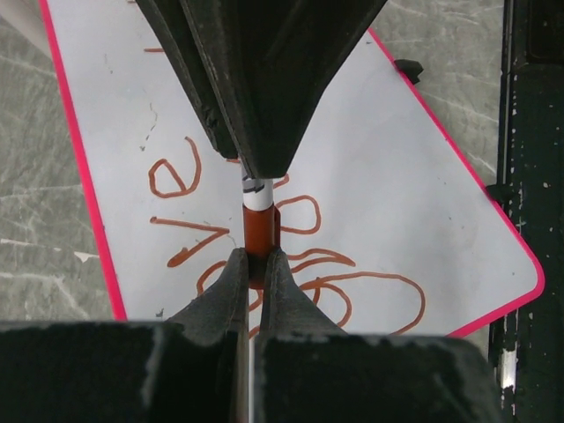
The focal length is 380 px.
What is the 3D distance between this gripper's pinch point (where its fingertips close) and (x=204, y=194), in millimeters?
107

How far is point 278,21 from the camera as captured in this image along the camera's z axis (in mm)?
81

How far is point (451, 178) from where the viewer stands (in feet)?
1.038

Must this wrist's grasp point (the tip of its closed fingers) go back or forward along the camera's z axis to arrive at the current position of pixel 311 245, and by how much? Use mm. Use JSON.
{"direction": "forward", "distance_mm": 96}

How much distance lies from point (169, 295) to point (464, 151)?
1.005ft

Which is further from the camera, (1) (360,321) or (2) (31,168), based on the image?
(2) (31,168)

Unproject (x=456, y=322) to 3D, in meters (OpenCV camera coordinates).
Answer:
(0.114, 0.072, 0.246)

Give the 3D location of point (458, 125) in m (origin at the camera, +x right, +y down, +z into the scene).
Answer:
(0.175, -0.085, 0.377)

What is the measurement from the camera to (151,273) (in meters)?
0.208

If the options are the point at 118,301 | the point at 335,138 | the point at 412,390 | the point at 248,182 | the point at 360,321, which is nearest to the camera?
the point at 412,390

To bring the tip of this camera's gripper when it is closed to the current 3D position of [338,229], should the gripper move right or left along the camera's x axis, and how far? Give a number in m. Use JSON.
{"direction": "right", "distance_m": 0.045}

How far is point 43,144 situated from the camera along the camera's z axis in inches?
19.28

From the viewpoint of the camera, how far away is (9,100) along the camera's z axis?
1.730 ft

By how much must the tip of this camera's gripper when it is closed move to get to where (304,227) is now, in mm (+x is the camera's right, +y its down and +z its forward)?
(21, -8, 101)

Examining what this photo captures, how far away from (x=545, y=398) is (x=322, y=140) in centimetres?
26.7

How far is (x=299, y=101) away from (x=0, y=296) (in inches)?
19.22

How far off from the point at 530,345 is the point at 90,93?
0.387m

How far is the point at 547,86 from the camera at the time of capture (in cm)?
36.6

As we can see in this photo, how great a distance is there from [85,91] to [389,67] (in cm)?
27.3

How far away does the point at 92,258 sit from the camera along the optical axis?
16.62 inches

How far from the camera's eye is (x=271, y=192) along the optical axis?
131 mm

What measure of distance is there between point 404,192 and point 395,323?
0.105 meters

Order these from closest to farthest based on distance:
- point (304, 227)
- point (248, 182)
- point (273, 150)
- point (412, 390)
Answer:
point (412, 390)
point (273, 150)
point (248, 182)
point (304, 227)

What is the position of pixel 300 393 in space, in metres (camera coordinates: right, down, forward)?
(0.002, 0.015, 0.032)

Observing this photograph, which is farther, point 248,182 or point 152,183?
point 152,183

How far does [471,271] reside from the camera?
271mm

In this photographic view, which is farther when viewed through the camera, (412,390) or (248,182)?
(248,182)
